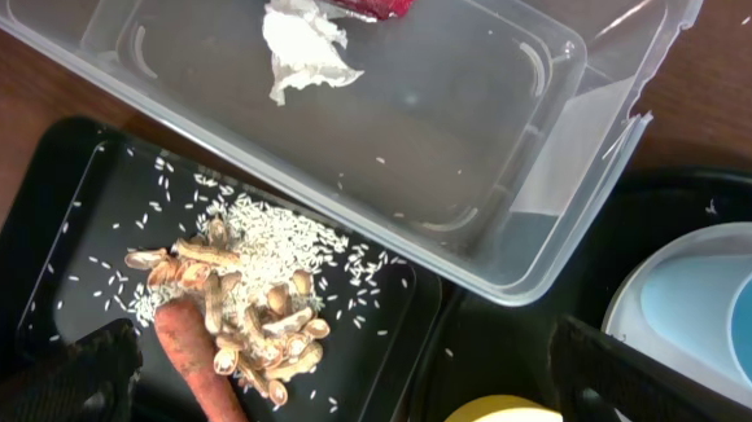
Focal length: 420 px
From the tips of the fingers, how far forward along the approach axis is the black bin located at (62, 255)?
~17.8 cm

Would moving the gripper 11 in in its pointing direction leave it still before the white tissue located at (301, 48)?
Nope

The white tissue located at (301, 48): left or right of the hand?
Left

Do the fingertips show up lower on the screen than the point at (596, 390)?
Nope

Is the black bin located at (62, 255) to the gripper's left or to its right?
Left

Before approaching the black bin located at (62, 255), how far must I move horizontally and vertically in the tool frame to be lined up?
20.4 cm left, 10.2 cm down

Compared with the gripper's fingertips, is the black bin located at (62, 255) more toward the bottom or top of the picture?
Top

